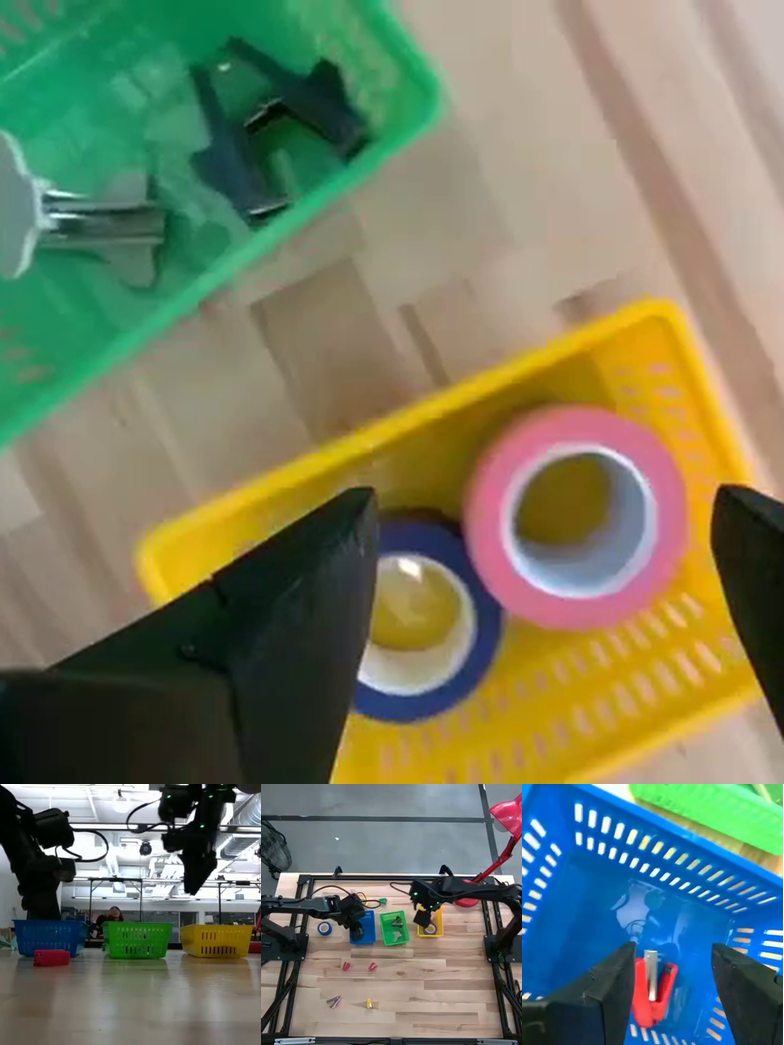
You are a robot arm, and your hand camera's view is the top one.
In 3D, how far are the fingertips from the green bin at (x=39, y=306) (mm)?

Approximately 193 millimetres

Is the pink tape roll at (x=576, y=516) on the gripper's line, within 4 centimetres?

No

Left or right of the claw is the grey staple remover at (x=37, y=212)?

Left

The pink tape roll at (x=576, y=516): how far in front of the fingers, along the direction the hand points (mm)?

Approximately 111 millimetres

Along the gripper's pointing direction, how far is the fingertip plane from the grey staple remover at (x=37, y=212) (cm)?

Approximately 8.3 centimetres

